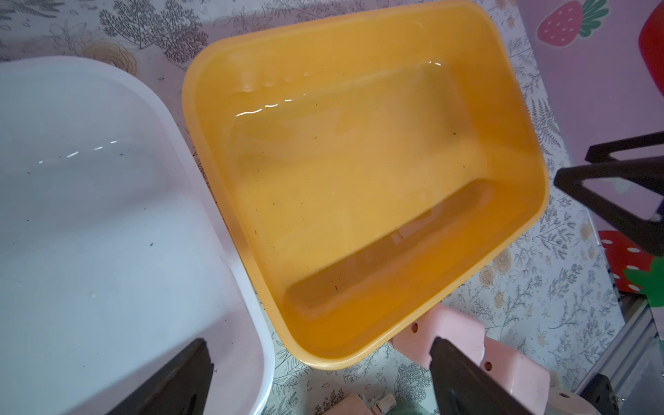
Q: Of the white storage box at pixel [107, 215] and the pink sharpener at pixel [457, 334], which is nearer to your fingertips?
A: The pink sharpener.
